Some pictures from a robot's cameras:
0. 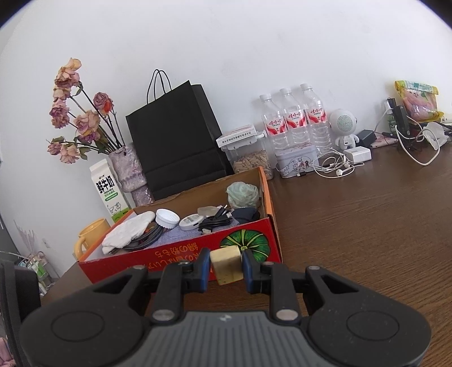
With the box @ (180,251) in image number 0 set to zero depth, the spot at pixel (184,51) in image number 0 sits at 30.1 cm.
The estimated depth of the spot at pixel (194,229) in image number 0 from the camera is 31.3 cm.
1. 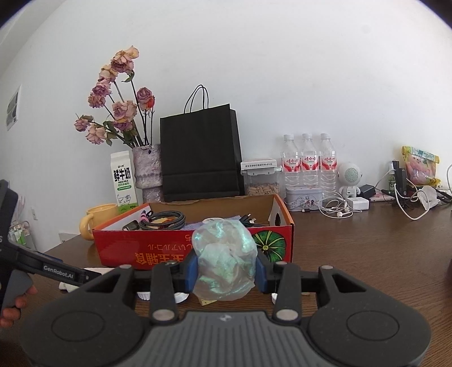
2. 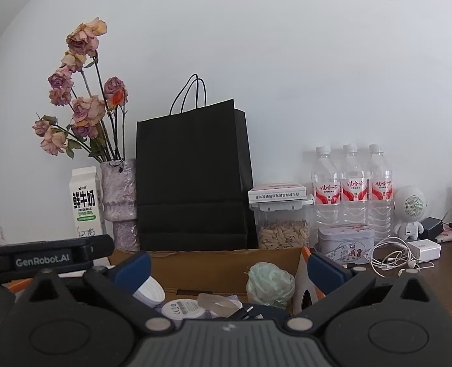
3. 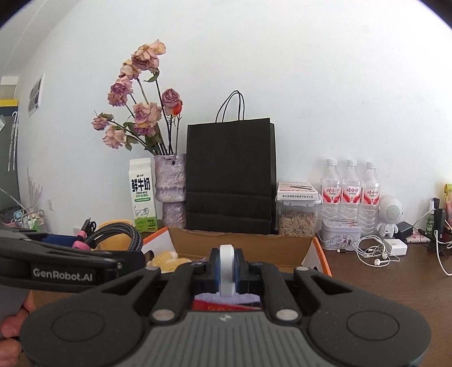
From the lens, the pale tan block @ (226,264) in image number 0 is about 12.8 cm away.
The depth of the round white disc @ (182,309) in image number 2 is 19.6 cm.
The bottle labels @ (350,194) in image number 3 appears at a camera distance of 51.3 cm.
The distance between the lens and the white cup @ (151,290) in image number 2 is 21.8 cm.
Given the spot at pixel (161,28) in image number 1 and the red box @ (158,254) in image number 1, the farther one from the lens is the spot at pixel (161,28) in image number 1.
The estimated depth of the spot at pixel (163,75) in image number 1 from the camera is 70.6 cm.
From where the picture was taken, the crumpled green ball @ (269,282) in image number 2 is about 25.8 cm away.
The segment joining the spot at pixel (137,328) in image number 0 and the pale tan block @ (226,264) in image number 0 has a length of 8.5 cm.
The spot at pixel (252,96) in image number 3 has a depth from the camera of 60.3 cm.
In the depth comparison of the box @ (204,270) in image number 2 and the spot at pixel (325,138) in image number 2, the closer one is the box @ (204,270) in image number 2.
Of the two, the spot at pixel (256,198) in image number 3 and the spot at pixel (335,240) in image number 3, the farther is the spot at pixel (256,198) in image number 3.
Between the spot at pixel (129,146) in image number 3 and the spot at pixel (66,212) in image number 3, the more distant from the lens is the spot at pixel (66,212) in image number 3.
